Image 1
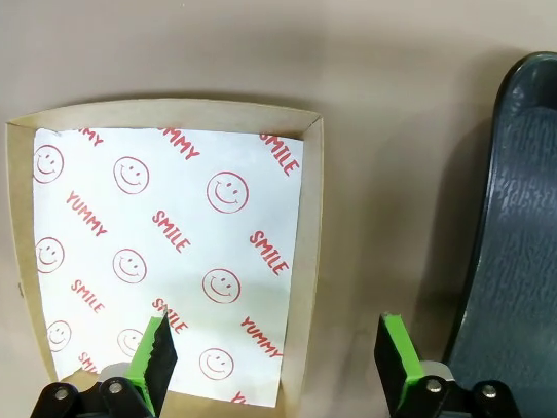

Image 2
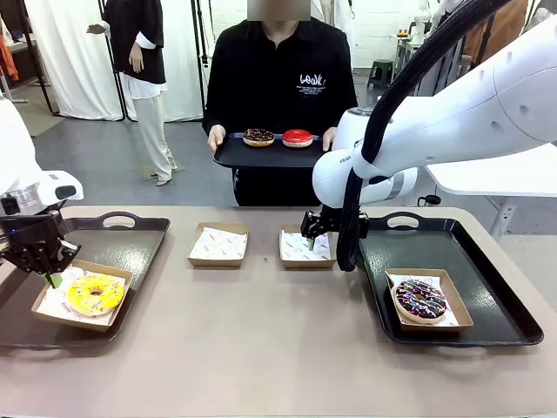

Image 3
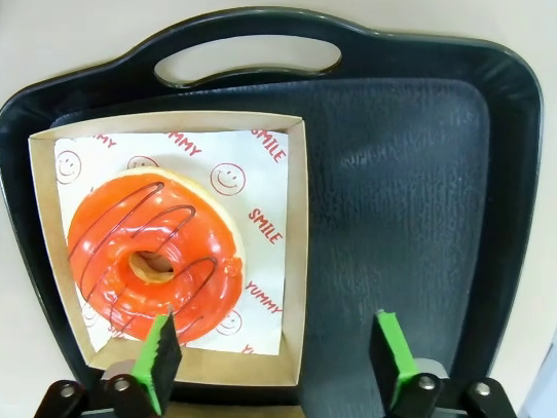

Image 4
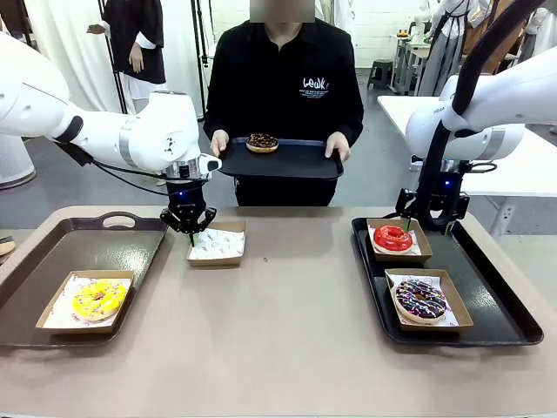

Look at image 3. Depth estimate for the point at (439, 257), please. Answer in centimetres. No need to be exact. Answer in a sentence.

It's roughly 20 centimetres from the lens.

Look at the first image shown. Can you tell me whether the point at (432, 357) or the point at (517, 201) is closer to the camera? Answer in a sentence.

The point at (517, 201) is nearer the lens.

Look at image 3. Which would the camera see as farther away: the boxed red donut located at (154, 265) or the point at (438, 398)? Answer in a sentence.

That would be the boxed red donut located at (154, 265).

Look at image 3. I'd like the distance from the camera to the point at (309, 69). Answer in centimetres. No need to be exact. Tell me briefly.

17 centimetres from the camera.

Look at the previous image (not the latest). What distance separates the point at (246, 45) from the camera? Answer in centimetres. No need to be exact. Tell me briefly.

Maybe 16 centimetres.

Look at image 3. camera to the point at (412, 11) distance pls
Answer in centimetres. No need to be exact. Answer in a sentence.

The camera is 16 centimetres from the point at (412, 11).

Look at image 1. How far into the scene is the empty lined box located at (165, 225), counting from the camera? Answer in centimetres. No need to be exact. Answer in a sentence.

It's roughly 16 centimetres from the lens.

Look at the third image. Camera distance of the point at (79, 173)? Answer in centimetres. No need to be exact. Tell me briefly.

Somewhere near 17 centimetres.

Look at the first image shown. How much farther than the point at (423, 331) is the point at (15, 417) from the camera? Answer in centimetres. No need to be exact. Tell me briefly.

6 centimetres, approximately.

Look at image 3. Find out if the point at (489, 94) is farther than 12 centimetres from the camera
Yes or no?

yes

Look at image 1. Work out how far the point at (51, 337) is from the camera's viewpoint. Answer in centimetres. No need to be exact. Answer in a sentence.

It's 16 centimetres away.

